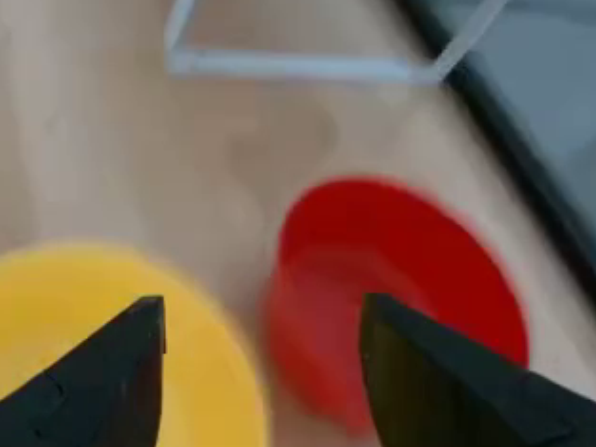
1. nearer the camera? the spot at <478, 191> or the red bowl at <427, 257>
the red bowl at <427, 257>
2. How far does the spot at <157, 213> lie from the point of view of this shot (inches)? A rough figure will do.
11 inches
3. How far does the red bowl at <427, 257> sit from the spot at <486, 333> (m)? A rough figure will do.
0.04 metres
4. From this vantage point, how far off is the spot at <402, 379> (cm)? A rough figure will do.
9 centimetres
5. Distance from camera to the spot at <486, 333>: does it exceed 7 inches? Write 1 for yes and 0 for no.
1
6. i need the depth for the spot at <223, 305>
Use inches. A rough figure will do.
11 inches
